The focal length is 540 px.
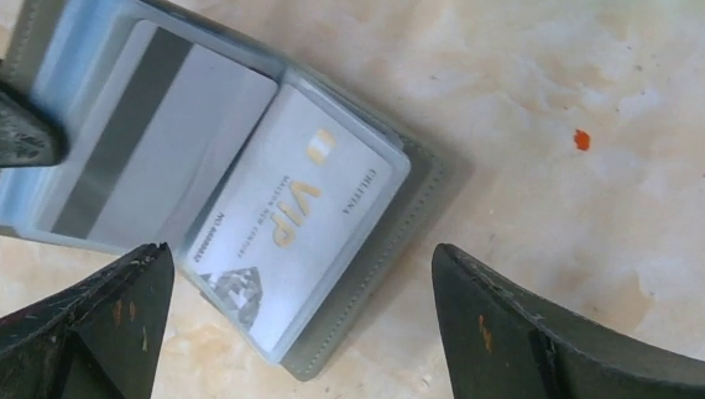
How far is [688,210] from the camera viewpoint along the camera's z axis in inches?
6.67

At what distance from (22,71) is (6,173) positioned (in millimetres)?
36

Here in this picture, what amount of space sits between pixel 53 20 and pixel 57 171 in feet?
0.16

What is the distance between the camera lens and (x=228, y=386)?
0.23 metres

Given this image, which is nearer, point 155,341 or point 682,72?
point 155,341

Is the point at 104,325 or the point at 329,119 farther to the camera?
the point at 329,119

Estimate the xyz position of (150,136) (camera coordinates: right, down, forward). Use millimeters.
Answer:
(-69, -22, 178)

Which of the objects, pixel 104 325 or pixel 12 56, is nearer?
pixel 104 325

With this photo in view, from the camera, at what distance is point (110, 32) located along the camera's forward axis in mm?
153

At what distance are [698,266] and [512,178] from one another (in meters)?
0.06

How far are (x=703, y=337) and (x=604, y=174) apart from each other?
5.5cm

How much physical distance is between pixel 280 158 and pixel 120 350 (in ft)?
0.33

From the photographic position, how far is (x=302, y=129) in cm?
19.0

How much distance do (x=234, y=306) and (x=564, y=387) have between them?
151 mm

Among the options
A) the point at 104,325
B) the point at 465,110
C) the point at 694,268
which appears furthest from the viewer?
the point at 465,110

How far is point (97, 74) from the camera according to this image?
0.516 feet

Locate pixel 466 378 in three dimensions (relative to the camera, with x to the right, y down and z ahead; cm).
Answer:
(2.5, 3.9, 11.9)

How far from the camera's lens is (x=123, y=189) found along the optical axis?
7.27 inches

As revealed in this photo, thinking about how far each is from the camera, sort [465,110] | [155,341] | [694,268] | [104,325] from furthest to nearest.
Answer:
[465,110]
[694,268]
[155,341]
[104,325]

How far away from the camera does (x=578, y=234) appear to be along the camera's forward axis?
18.0 cm

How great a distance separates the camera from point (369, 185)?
0.18m

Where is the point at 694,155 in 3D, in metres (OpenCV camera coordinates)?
(0.104, -0.014, 0.170)

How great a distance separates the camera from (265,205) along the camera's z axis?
19.8cm
